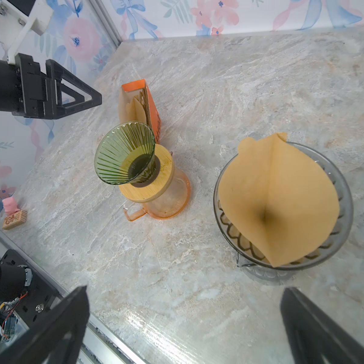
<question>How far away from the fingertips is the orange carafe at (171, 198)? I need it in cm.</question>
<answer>29.6</answer>
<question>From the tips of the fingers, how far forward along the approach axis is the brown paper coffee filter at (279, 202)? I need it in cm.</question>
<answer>12.3</answer>
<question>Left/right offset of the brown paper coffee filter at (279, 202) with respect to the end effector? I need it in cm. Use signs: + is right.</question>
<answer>10.2</answer>
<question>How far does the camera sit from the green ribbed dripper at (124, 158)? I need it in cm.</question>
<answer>32.3</answer>
